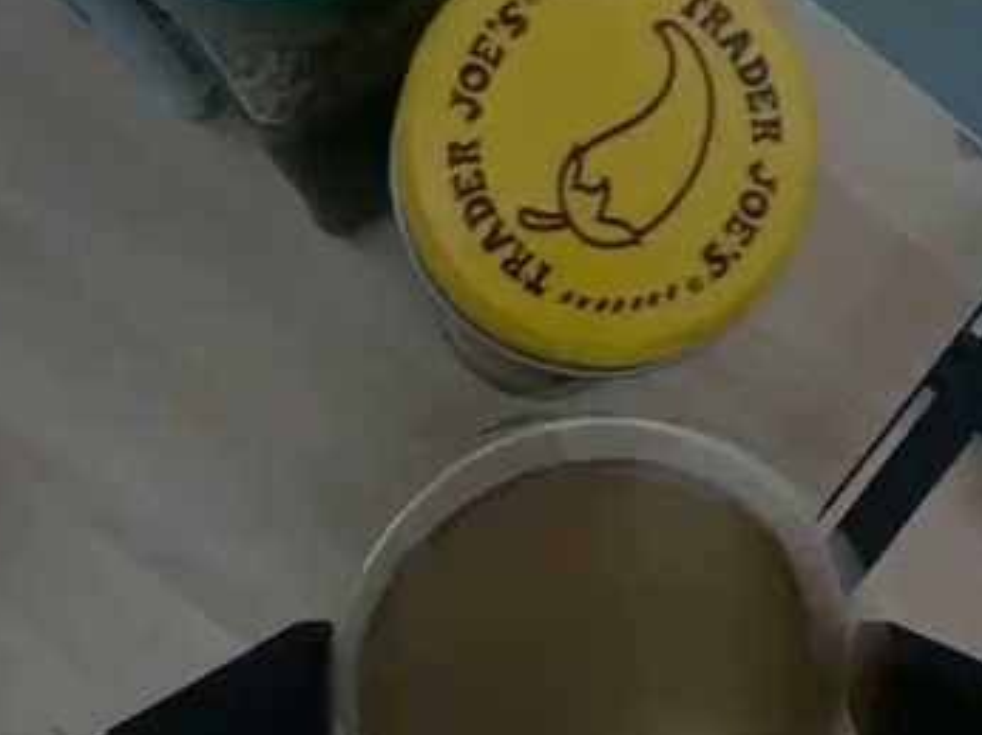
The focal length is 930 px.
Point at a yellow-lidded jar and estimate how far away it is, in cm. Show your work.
Pixel: (603, 157)
Endpoints: (390, 180), (815, 180)
Size in pixels = 815 - 390 = 425 px
Physical size ≈ 4.7 cm
Distance from the camera = focal length × physical size / size in pixels = 930 × 4.7 / 425 = 10.3 cm
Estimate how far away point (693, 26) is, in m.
0.101
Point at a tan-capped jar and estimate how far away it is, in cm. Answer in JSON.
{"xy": [591, 651], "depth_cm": 10.9}
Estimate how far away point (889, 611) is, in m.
0.363
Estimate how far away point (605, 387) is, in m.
0.210
